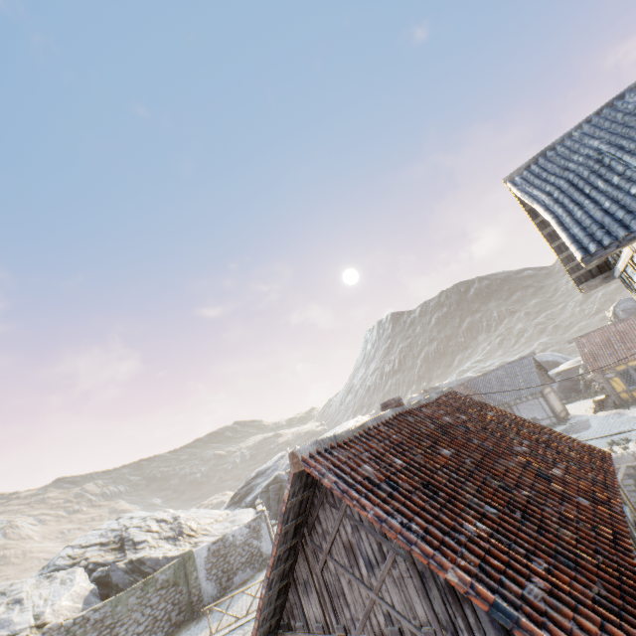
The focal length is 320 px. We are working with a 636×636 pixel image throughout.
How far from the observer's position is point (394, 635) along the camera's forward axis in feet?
15.3

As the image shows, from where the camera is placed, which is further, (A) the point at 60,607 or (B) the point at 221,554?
(B) the point at 221,554

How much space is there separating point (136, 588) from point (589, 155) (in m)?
25.5

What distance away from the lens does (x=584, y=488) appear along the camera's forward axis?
618 centimetres

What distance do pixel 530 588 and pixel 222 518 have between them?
3692 centimetres

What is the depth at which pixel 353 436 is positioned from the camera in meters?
6.26

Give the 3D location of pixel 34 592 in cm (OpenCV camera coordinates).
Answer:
(-1533, 1485, 1719)

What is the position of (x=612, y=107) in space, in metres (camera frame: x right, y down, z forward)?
(6.14, -4.38, 6.63)

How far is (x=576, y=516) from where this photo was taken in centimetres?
523

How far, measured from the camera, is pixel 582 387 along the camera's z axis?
1337 inches

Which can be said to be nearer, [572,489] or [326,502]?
[326,502]

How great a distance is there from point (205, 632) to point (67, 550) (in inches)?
632

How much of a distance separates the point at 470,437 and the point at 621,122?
712 centimetres

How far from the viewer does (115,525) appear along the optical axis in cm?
2797

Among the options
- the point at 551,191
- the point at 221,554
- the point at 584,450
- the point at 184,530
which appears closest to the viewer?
the point at 551,191

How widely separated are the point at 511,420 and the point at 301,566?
22.9 feet

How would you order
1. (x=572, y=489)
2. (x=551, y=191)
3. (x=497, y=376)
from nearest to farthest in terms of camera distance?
(x=572, y=489)
(x=551, y=191)
(x=497, y=376)

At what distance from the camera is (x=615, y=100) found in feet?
21.7

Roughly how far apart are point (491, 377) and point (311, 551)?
31660 mm

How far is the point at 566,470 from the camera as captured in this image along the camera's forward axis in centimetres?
679

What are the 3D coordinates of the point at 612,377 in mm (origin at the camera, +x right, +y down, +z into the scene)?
(22455, 4506, 24234)

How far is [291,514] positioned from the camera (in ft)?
18.0
